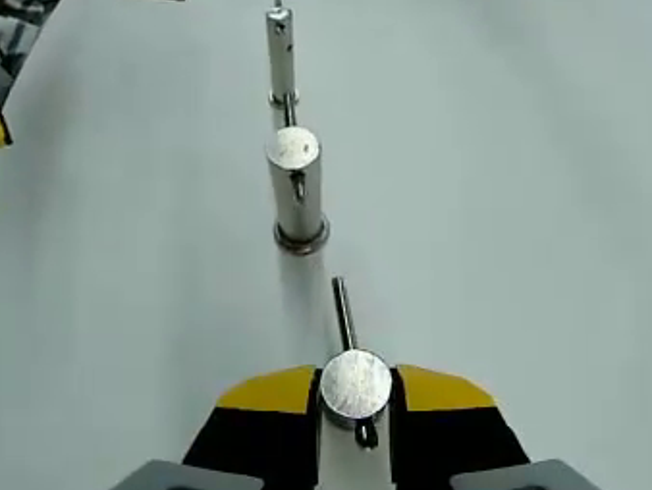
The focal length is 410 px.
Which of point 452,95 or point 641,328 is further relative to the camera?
point 452,95

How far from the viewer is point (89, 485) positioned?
139mm

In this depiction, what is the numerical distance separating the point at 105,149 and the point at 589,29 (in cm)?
42.9

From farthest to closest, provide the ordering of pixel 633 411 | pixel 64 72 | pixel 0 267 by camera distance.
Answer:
pixel 64 72 → pixel 0 267 → pixel 633 411

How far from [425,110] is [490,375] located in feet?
0.52

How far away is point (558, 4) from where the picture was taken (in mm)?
314

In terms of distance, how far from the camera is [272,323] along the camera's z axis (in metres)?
0.18

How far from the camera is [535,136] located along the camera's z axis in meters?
0.23

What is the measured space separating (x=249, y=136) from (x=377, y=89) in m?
0.09

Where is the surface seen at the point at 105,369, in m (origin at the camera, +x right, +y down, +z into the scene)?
(-0.102, 0.061, 0.165)

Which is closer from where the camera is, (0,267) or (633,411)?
(633,411)

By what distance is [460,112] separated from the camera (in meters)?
0.24

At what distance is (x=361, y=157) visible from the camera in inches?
8.63

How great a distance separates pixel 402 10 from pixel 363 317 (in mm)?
249

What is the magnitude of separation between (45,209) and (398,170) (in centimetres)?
20.8

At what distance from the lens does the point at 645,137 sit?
0.769 feet

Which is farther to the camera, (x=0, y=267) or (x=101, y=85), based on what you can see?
(x=101, y=85)

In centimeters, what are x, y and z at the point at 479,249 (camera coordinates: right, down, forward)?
(7.6, 0.4, 19.5)

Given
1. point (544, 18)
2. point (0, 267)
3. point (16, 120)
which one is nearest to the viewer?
point (0, 267)

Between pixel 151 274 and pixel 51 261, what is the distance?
0.07 meters

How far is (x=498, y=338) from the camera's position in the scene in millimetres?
175

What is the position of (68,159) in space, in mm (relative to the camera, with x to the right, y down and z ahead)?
(-163, -49, 217)

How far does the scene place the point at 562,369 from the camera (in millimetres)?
166
